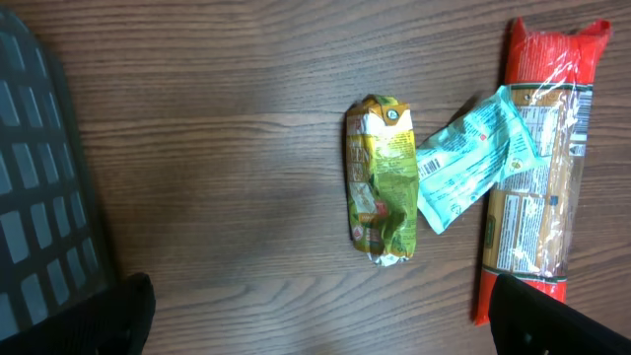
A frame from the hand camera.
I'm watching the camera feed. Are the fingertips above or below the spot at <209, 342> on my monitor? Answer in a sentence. The fingertips appear above the spot at <209, 342> in the picture.
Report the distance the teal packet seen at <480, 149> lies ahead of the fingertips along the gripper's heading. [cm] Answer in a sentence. The along-axis distance from the fingertips to the teal packet seen at <480, 149> works out to 20.7 centimeters.
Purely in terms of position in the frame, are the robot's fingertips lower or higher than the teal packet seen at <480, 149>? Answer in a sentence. The robot's fingertips are lower in the frame.
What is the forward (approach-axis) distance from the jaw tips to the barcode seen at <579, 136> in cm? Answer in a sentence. Moving straight along its axis, the tool tip reaches the level of the barcode seen at <579, 136> after 20.6 centimeters.
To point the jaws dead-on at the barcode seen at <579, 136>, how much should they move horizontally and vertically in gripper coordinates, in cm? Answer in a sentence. To center the barcode seen at <579, 136> on the tool axis, the gripper moves 23.9 centimeters right and 2.0 centimeters down.
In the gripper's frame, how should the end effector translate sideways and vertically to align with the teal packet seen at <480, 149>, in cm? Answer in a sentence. To center the teal packet seen at <480, 149> on the tool axis, the gripper moves 15.2 centimeters right and 3.4 centimeters down.
